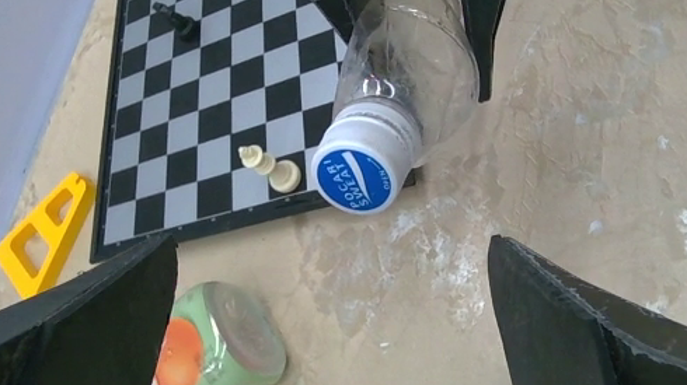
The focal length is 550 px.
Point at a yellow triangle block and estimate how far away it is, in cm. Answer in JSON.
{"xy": [58, 227], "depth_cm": 54.1}
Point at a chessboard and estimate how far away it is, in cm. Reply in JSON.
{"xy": [250, 80], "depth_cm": 49.0}
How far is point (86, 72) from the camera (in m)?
0.636
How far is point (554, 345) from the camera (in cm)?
10.0
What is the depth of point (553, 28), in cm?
41.1
